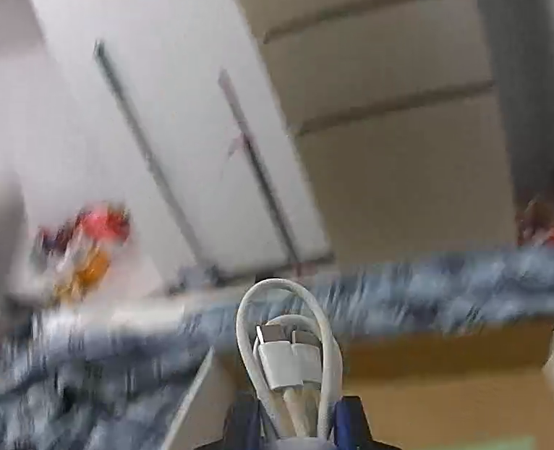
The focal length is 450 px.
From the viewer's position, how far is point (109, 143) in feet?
5.844

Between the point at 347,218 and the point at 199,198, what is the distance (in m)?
0.820

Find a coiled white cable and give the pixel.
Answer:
[293,391]

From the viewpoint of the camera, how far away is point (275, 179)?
66.14 inches

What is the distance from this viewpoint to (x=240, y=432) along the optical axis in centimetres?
9.0

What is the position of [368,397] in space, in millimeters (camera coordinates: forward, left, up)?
(274, -61, -113)

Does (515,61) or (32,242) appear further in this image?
(32,242)

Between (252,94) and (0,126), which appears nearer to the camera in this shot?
(252,94)

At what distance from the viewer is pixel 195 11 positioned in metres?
1.456

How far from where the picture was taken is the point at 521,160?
1439 millimetres

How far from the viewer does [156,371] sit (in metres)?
0.359

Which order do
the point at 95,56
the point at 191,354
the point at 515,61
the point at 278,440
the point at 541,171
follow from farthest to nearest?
the point at 95,56
the point at 541,171
the point at 515,61
the point at 191,354
the point at 278,440

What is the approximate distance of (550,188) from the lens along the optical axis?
134.6 centimetres

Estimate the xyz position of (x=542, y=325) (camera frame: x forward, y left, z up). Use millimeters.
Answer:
(229, -161, -55)

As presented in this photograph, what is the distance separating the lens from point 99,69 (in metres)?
1.623

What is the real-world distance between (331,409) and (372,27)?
3.240 ft

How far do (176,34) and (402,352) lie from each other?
60.54 inches

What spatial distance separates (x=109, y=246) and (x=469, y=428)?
2.978 metres
